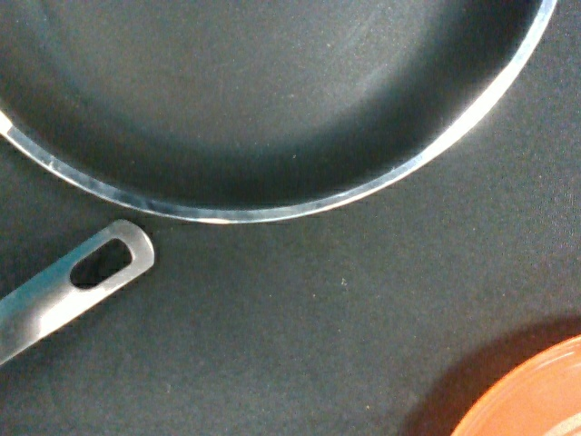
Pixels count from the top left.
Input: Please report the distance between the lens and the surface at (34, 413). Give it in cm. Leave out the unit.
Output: 23.4
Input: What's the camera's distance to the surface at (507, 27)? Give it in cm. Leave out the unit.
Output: 20.1
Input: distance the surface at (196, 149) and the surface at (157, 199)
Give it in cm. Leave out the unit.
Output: 4.0
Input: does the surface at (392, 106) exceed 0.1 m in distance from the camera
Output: Yes.
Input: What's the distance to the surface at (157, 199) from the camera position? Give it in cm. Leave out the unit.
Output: 19.5
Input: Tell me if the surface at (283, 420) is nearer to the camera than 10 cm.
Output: No.
